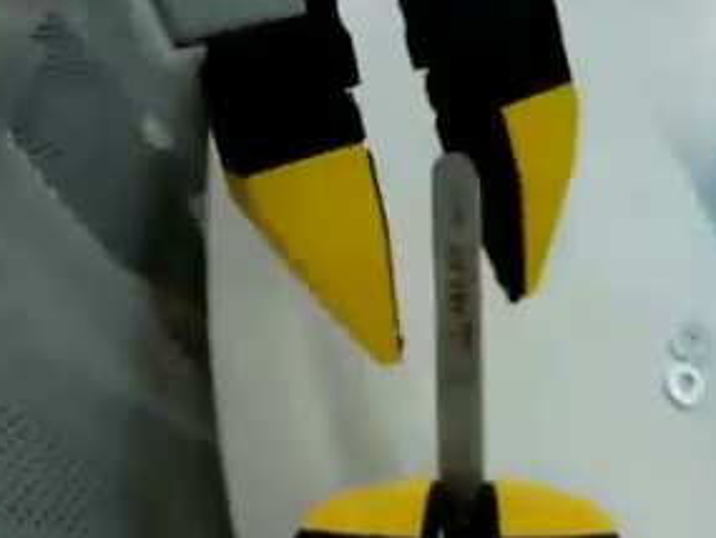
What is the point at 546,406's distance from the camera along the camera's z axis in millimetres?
156

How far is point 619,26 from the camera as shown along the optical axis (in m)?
0.26

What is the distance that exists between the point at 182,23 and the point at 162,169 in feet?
0.53

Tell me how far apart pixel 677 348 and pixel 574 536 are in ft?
0.38

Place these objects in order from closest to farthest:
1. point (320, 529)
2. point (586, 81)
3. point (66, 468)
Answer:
point (320, 529)
point (66, 468)
point (586, 81)

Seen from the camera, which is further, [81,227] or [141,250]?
[141,250]

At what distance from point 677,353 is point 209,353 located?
0.538 feet

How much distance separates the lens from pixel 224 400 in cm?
16.3

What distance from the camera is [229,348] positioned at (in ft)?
0.56

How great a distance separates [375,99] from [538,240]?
5.58 inches

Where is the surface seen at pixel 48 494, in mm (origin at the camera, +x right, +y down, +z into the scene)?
(-94, 67, 130)

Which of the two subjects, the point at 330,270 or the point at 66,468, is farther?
the point at 66,468

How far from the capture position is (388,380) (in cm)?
16.4

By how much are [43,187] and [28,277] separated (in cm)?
3.4

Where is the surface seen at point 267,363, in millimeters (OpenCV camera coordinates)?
(-30, 30, 169)

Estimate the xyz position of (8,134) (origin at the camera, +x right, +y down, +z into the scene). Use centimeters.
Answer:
(-12.1, -4.1, 15.0)

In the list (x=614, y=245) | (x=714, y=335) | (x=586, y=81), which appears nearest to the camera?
(x=714, y=335)

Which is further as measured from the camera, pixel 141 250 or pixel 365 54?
pixel 365 54

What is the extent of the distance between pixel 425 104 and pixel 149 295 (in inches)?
5.58

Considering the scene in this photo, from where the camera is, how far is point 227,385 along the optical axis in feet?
0.54

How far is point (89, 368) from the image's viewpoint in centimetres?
15.9

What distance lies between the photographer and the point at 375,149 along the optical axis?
214 millimetres

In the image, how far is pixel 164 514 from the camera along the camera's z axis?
14.9cm
